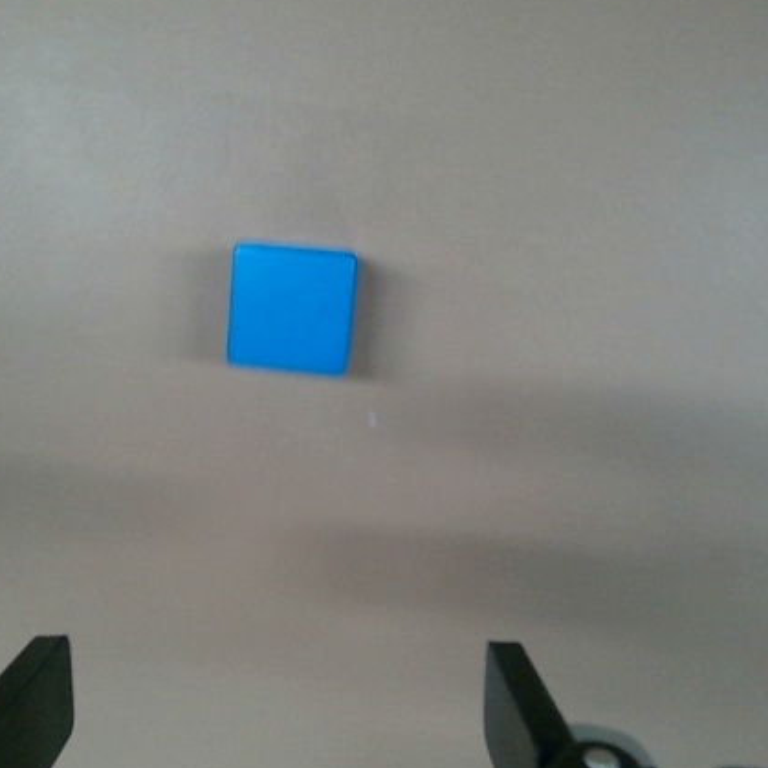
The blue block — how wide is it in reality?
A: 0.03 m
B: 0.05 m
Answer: B
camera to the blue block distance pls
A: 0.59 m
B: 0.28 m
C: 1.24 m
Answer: B
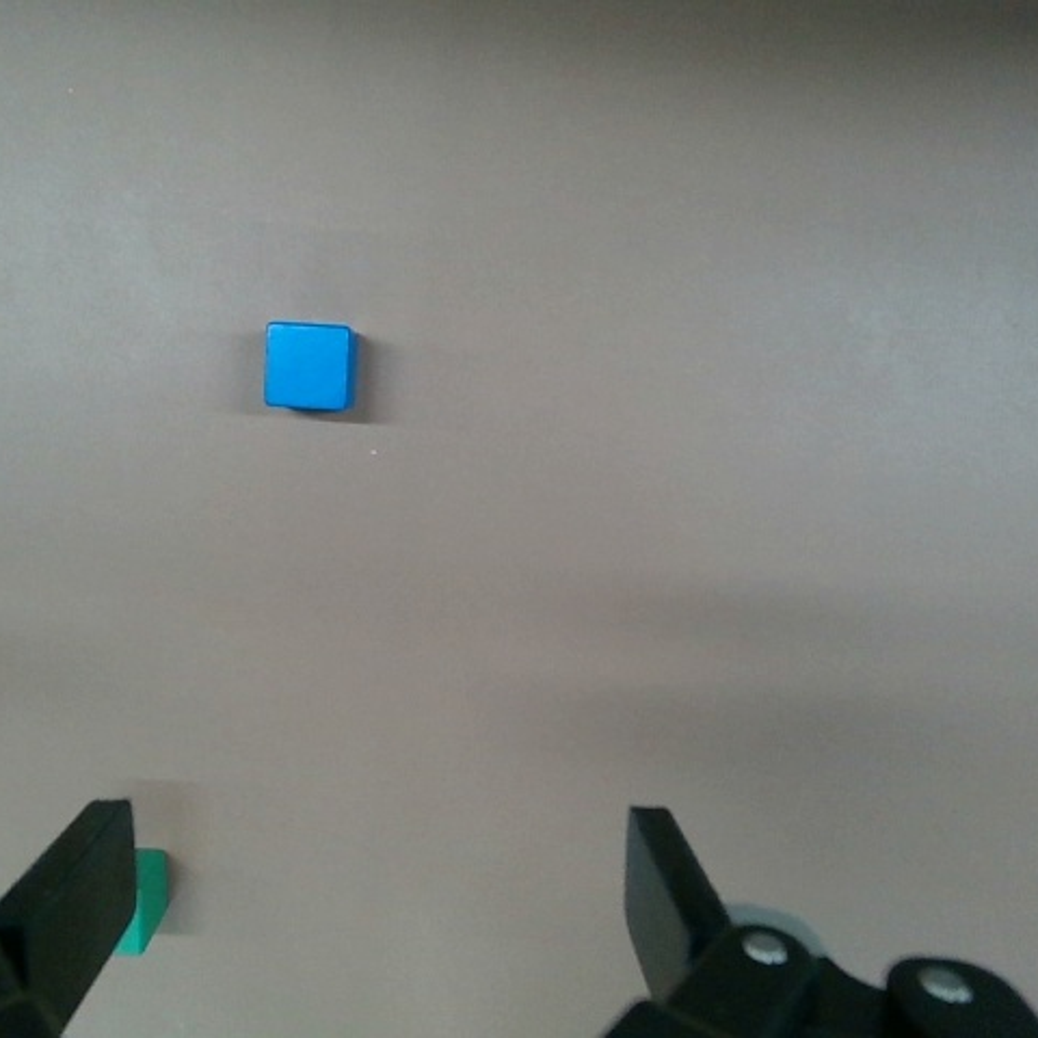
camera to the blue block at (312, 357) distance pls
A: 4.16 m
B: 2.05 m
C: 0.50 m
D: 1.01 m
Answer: C
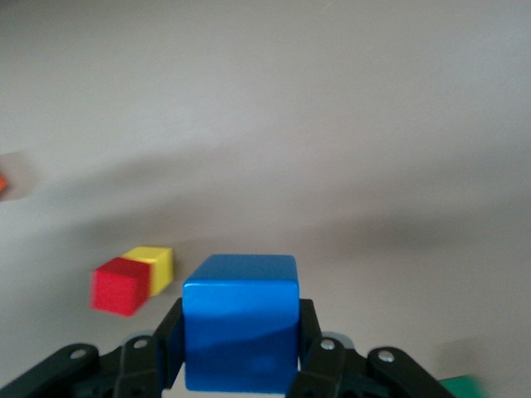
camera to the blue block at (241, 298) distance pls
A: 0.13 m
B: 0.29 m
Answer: A
